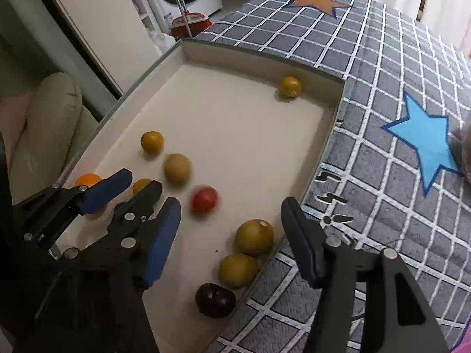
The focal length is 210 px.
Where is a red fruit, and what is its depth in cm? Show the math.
Pixel: (205, 196)
Opposite edges: (203, 186), (205, 213)
Size in the image = √((205 - 203)² + (213 - 186)²) = 27 px
True size ≈ 2.1 cm
Depth = focal length · true size / size in the image = 210 · 2.1 / 27 = 16.3 cm
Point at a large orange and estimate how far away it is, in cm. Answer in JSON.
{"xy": [87, 180], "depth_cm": 16.5}
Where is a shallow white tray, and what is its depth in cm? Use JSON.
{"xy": [252, 144], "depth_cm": 18.7}
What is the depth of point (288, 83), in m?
0.194
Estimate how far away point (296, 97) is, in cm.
20.5
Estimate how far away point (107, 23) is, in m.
0.615
